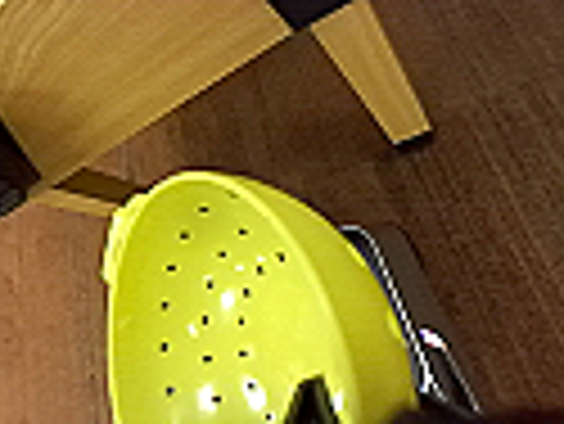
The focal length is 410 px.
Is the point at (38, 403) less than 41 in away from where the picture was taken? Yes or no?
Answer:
No
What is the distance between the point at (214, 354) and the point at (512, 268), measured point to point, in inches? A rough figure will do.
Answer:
Approx. 28 in
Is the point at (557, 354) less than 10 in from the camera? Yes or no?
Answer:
No
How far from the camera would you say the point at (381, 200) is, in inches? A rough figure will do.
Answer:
Approx. 35 in
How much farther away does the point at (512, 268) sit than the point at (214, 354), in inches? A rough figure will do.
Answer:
Approx. 21 in
